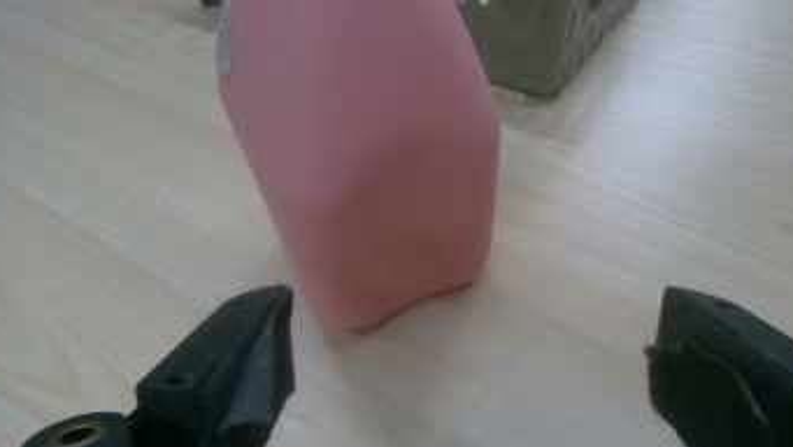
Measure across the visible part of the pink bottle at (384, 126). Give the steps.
Physical size ≈ 6.4 cm
Endpoints: (258, 180), (487, 83)
Size in pixels = √((487 − 258)² + (180 − 83)²) = 249 px
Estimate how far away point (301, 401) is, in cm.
16.2
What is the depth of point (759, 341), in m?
0.074
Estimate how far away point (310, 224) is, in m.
0.133
